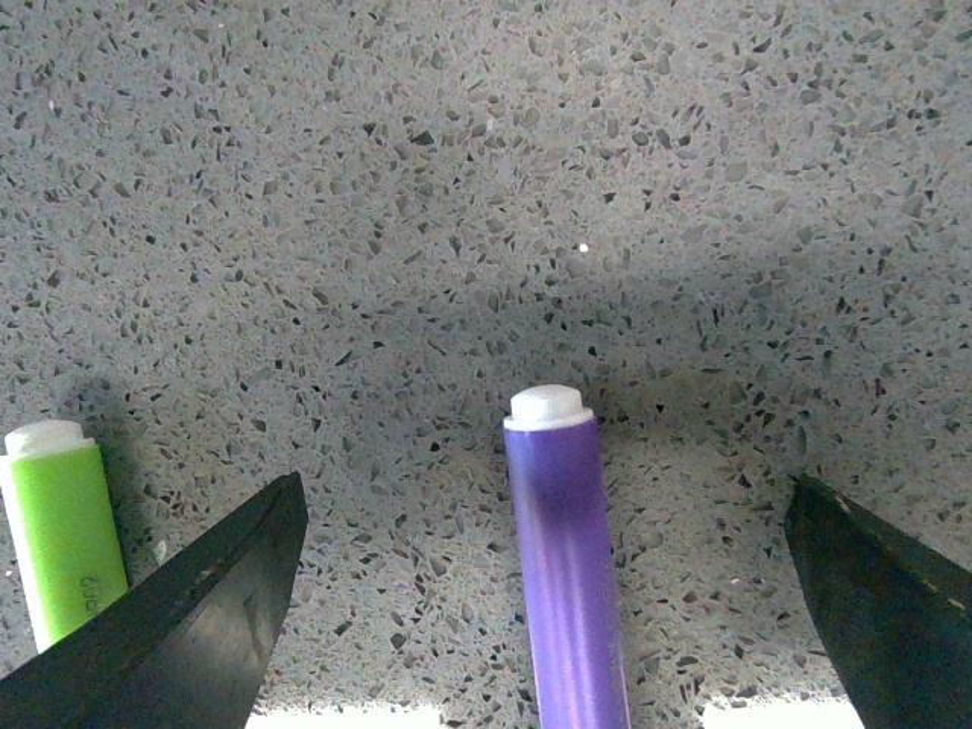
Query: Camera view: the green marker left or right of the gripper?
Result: Left
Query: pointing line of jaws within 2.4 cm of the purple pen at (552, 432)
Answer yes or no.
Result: Yes
